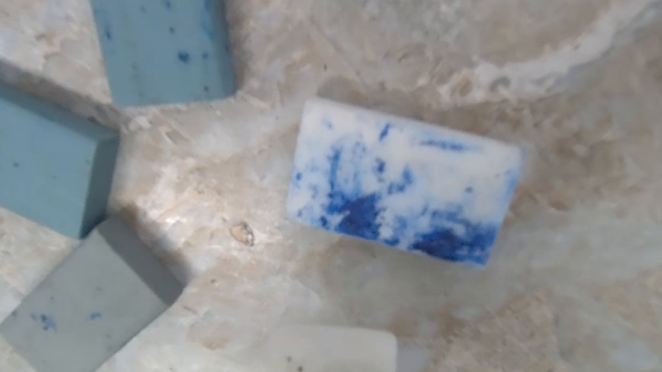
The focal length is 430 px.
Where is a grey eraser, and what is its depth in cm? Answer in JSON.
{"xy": [109, 291], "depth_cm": 10.5}
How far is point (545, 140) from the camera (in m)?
0.091
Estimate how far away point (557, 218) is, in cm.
9.6
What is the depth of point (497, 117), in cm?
9.1
